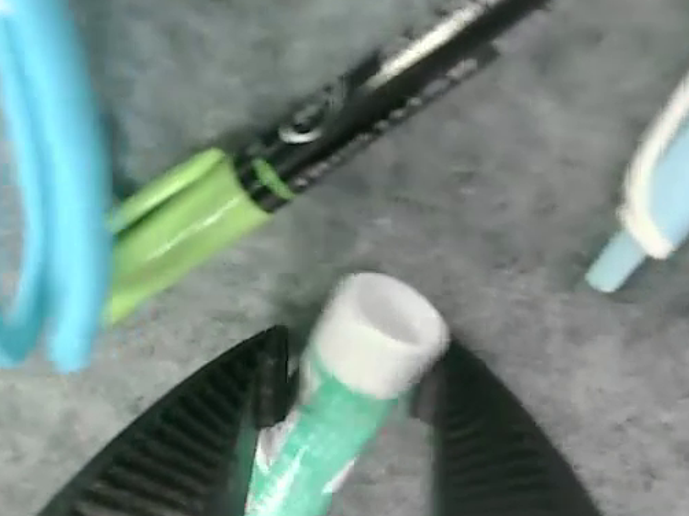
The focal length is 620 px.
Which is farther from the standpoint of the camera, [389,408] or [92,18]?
[389,408]

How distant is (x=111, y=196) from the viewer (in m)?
0.110

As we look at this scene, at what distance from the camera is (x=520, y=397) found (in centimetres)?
12.8

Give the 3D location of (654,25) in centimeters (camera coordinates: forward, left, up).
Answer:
(8.9, -4.5, 3.4)

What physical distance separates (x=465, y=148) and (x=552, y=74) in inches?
0.66

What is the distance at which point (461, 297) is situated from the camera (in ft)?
0.380

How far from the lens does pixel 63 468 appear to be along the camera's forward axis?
0.149 meters

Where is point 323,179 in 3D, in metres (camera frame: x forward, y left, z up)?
(0.104, 0.004, 0.013)

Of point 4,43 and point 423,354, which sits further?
point 423,354

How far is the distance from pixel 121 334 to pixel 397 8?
82mm

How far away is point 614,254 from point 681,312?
20 mm

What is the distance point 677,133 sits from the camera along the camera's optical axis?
3.76 inches

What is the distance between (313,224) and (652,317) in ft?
0.214

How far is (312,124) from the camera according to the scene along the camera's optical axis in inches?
3.77

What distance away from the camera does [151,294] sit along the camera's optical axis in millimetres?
112

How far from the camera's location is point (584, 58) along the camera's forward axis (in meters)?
0.092

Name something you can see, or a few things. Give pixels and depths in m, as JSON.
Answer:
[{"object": "green-and-white glue stick", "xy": [305, 457], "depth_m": 0.123}]
